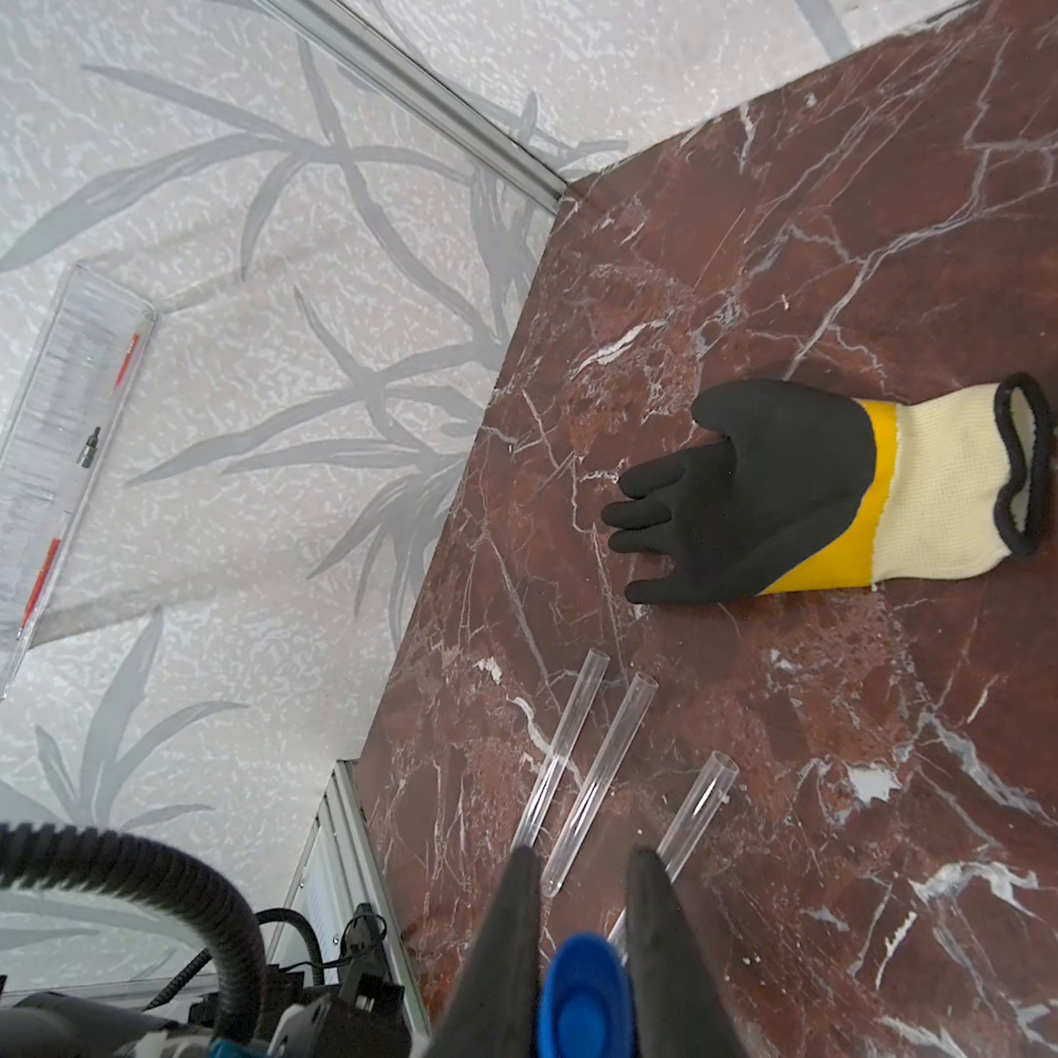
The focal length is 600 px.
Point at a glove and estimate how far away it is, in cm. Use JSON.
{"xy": [842, 494], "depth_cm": 27.8}
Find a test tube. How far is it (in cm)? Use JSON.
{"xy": [595, 663], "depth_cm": 40.4}
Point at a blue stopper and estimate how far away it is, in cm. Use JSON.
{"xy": [584, 1023], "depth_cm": 7.6}
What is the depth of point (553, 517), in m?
0.511
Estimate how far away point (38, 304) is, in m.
0.532
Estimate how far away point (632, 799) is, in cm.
35.4
